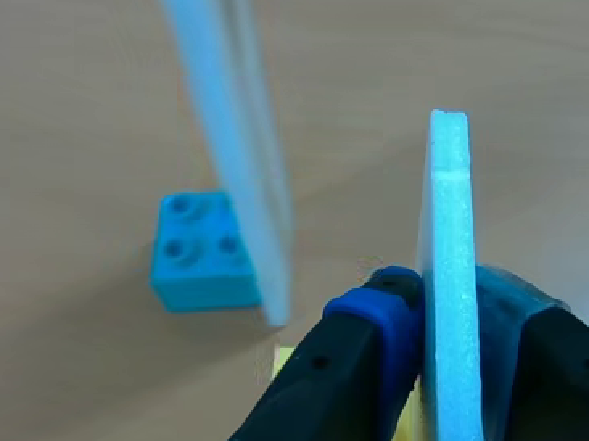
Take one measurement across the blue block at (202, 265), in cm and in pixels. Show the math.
Physical span ~ 3.5 cm
Endpoints: (198, 192), (206, 310)
Span in the image = sqrt((206 - 198)**2 + (310 - 192)**2) = 118 px
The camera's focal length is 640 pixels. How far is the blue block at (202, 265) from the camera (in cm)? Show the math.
Distance = focal length * physical span / span in the image = 640 * 3.5 / 118 = 19.0 cm
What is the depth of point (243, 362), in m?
0.19
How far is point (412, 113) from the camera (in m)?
0.24
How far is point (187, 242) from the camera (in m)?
0.18
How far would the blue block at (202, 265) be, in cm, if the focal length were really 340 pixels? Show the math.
Distance = focal length * physical span / span in the image = 340 * 3.5 / 118 = 10.1 cm
